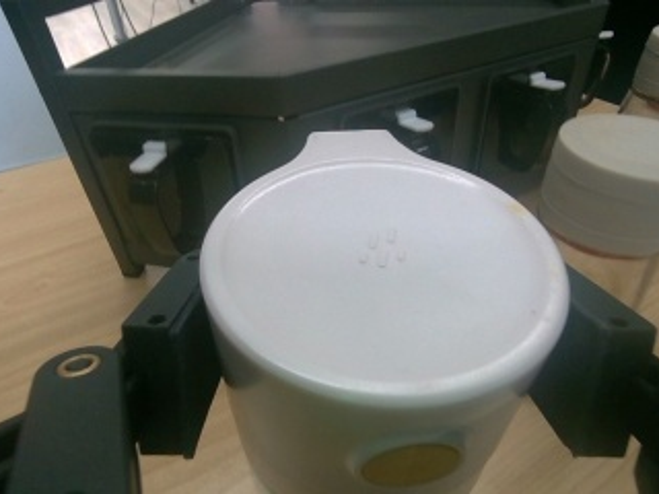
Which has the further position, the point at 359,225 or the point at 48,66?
the point at 48,66

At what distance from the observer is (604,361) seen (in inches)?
2.61

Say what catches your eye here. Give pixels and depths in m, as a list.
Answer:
- white container (386, 309): 0.061 m

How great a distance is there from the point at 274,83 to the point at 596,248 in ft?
0.51

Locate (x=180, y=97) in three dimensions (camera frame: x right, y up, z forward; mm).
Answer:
(-74, 74, 222)

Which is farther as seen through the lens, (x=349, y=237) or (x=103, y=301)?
(x=103, y=301)

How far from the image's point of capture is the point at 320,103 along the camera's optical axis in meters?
0.22

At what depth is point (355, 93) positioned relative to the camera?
0.23 metres

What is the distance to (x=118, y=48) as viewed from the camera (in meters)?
0.27

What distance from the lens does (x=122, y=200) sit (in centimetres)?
26.9

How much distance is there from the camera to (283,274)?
0.07 m

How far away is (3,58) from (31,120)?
20.3 centimetres

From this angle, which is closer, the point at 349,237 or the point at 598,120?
the point at 349,237

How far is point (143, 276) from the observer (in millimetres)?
321

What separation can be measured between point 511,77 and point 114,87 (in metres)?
0.23

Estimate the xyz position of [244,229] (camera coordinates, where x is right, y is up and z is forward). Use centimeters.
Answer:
(-1.4, 0.3, 7.3)

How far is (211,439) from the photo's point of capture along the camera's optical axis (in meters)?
0.23
